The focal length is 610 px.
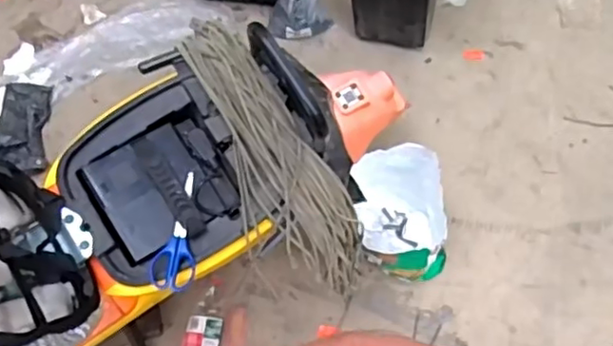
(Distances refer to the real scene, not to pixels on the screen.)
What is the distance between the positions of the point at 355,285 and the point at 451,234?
0.257 metres

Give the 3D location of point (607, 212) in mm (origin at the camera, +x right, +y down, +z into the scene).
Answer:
(709, 93, 1434)

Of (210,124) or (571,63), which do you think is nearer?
(210,124)

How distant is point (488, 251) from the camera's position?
140.8 centimetres

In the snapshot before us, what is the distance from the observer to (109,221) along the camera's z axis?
86.8 cm

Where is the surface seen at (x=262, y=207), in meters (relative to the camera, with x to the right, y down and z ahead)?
(-0.062, 0.050, 0.877)

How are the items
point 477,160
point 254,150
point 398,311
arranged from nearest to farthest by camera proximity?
1. point 254,150
2. point 398,311
3. point 477,160

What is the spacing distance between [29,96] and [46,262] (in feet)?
3.476

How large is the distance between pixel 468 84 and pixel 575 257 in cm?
50.9

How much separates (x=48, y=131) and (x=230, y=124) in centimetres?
97.5

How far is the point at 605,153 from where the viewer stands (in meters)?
1.502

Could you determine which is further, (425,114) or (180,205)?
(425,114)

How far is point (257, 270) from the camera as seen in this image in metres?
1.419

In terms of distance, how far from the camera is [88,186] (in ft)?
2.882

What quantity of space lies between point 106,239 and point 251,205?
0.210 meters

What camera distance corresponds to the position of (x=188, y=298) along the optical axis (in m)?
1.412

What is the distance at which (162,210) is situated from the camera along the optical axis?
874mm

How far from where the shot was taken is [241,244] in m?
0.892

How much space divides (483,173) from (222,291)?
2.261ft

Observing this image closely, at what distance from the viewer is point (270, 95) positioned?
2.804ft

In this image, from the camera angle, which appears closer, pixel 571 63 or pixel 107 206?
pixel 107 206

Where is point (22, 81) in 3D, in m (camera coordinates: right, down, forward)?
(-0.781, -0.252, 1.697)

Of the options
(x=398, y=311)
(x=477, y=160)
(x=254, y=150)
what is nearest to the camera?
(x=254, y=150)
